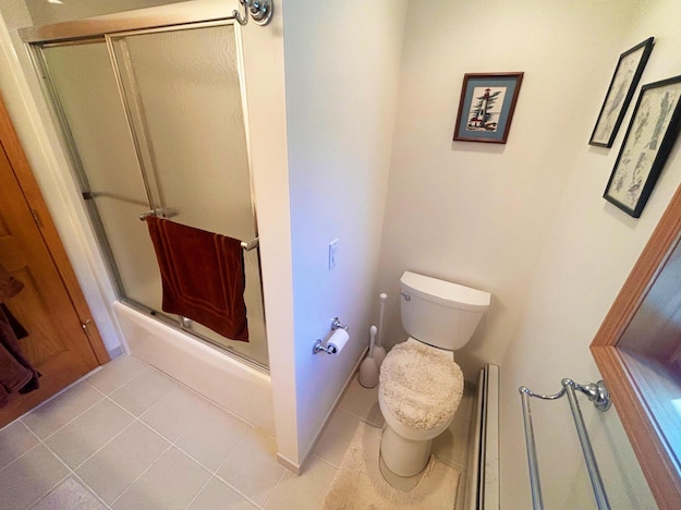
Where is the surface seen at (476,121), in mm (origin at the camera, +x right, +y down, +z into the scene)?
(617, -606, 1224)

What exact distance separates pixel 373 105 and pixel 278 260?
77cm

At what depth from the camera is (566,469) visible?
71cm

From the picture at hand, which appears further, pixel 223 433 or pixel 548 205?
pixel 223 433

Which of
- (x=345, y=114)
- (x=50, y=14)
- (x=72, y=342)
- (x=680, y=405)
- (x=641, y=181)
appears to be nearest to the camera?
(x=680, y=405)

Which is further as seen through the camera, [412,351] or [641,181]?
[412,351]

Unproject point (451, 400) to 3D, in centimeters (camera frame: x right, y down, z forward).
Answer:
(49, 65, 122)

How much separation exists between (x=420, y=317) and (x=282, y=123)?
48.8 inches

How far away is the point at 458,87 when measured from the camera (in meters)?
1.21

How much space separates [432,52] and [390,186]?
0.62 meters

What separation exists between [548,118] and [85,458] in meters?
2.67

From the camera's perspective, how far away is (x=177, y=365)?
1.68 meters

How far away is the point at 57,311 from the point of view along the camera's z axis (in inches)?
61.2

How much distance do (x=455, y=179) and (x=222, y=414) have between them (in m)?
1.84

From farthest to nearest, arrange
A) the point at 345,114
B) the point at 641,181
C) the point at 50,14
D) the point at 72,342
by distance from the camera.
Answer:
the point at 72,342 > the point at 50,14 > the point at 345,114 > the point at 641,181

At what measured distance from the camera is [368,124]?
1129 millimetres

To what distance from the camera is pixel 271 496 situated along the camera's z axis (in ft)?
4.14

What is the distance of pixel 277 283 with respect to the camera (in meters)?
0.91

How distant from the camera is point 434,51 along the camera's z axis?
3.94 ft

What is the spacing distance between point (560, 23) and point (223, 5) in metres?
1.19

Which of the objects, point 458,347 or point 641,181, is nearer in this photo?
point 641,181

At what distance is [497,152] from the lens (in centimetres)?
125

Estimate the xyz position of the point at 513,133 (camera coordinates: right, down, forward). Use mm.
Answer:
(767, -540, 1196)
